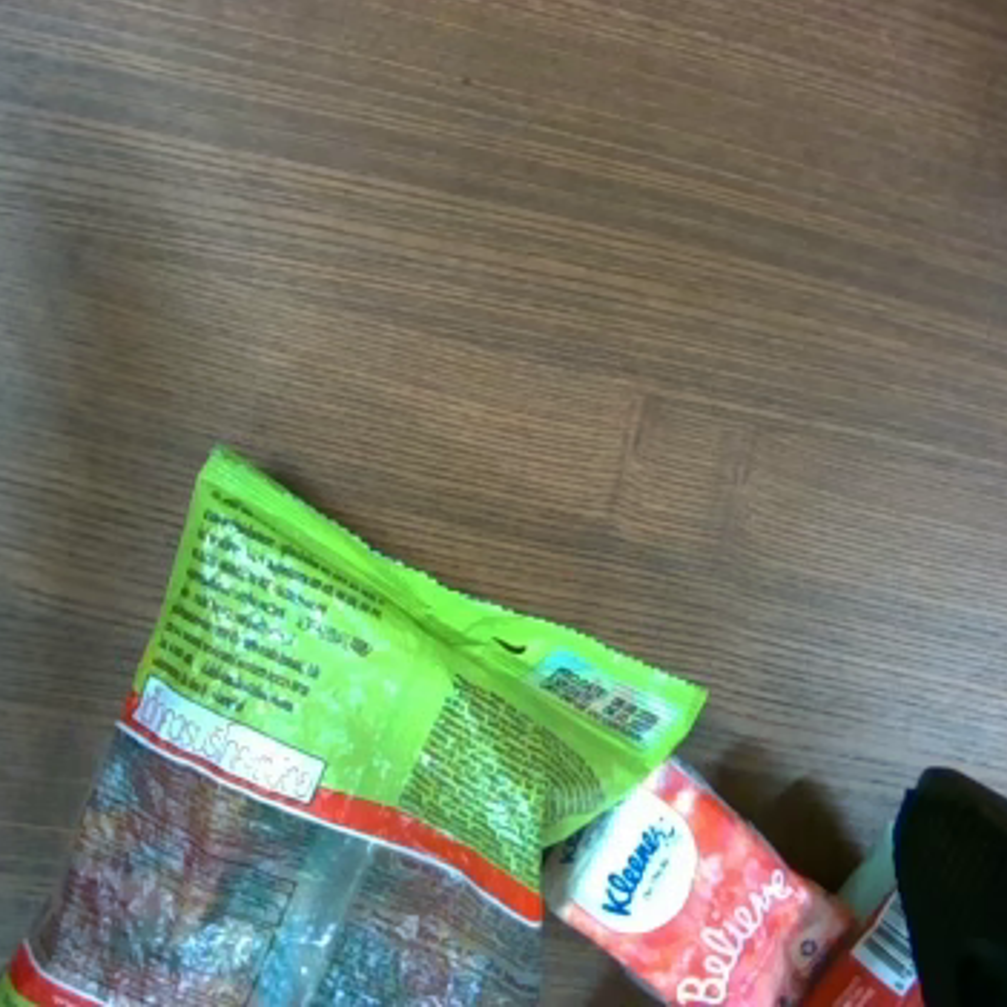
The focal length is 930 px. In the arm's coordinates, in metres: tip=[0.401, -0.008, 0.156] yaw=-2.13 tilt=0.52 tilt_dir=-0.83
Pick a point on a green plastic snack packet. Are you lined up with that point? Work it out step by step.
Green plastic snack packet: pixel (383, 733)
Going straight down, the gripper lands at: (352, 655)
Gap right in the picture ≈ 0.008 m
Gap up in the picture ≈ -0.018 m
Picture right, in the arm's axes = (cos(yaw), sin(yaw)) = (cos(-2.13), sin(-2.13)) = (-0.531, -0.848)
Picture up, in the arm's axes = (-sin(yaw), cos(yaw)) = (0.848, -0.531)
Move = gap right × picture right + gap up × picture up = 0.008 × (-0.531, -0.848) + (-0.018) × (0.848, -0.531) = (-0.020, 0.003) m
Target = tip + move = (0.401, -0.008) + (-0.020, 0.003) = (0.381, -0.005) m
Distance to move = √((-0.020)² + 0.003²) = 0.02022 m
Lined up (within 0.02 m)? 0.02022 ≥ 0.02, so no
